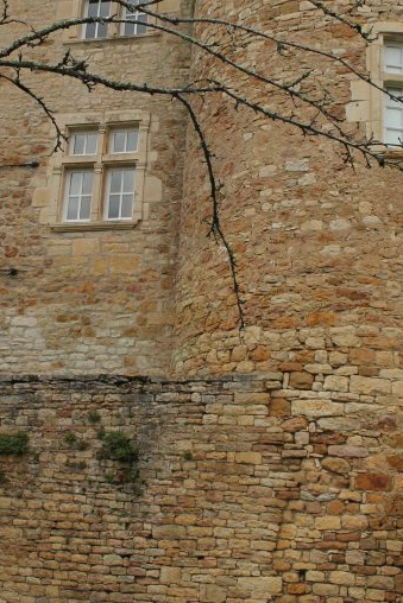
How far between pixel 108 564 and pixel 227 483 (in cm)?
153

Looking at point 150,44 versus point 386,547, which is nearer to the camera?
point 386,547

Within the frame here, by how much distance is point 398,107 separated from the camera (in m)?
12.5

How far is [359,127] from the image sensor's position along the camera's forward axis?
1198cm

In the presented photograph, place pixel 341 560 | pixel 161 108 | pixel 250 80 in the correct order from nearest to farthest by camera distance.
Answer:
pixel 341 560, pixel 250 80, pixel 161 108

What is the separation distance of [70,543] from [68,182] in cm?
620

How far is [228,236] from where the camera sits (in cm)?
1244

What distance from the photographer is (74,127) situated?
1594 centimetres

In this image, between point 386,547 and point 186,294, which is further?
point 186,294

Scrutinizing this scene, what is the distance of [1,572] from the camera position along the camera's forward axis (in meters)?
11.7

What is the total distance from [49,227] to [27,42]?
10859 millimetres

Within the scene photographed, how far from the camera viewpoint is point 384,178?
11821mm

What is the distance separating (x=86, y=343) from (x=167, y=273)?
1.51m

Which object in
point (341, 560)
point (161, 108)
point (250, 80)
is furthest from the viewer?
point (161, 108)

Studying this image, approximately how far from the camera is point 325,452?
11071 mm

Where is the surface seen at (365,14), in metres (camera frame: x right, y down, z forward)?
(2.01, -3.50, 12.46)

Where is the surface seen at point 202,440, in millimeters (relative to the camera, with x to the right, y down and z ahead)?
(7, 1484, 11371)

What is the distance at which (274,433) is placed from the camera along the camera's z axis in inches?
440

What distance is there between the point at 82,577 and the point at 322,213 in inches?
187

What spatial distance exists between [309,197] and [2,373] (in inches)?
206

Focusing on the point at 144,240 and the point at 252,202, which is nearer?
the point at 252,202

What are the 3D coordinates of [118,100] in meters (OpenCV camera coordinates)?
(-1.28, -3.11, 15.77)

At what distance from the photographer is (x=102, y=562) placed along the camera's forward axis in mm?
11326
